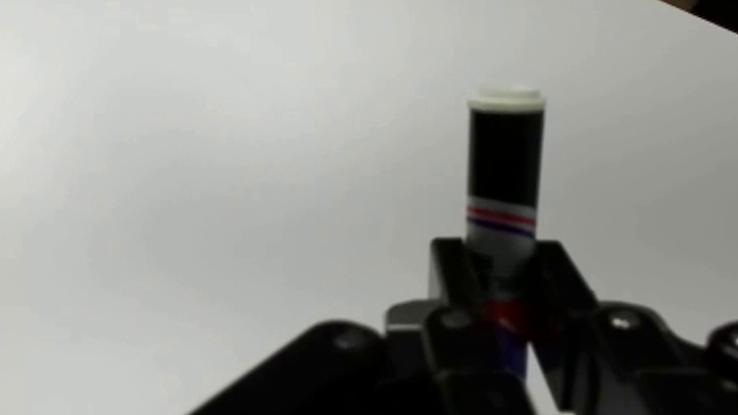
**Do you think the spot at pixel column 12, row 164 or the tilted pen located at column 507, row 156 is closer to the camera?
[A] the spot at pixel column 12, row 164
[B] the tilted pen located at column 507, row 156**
B

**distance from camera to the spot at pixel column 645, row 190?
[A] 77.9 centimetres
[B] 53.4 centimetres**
B

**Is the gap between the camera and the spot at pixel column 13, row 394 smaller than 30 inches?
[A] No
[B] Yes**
B

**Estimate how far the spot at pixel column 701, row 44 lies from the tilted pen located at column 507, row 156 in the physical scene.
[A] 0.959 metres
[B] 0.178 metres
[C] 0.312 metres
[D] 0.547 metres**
D

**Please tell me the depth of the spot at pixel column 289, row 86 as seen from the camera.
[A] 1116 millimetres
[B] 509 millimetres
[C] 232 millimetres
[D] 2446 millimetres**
B

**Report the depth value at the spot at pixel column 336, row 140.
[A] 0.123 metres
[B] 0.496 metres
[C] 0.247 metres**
B

